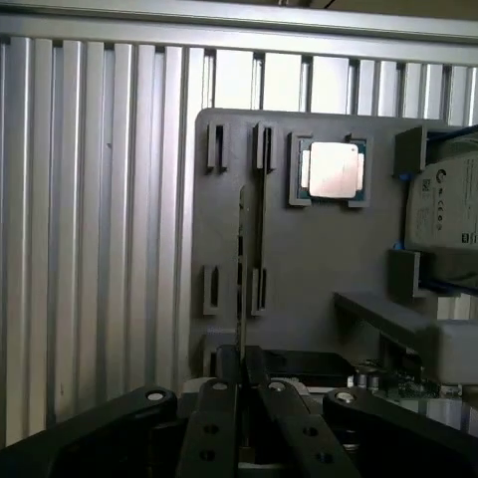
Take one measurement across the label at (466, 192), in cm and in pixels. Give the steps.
Real size ~ 6.1 cm
Opposite edges: (466, 153), (466, 248)
Size in the image = 248 - 153 = 95 px
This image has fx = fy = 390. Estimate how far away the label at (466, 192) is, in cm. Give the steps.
Depth = focal length * real size / size in the image = 390 * 6.1 / 95 = 25.0 cm
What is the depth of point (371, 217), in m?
0.32
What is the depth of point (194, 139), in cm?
31.4
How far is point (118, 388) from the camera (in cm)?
32.0
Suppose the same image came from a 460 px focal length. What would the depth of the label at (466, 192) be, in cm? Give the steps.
Depth = focal length * real size / size in the image = 460 * 6.1 / 95 = 29.5 cm
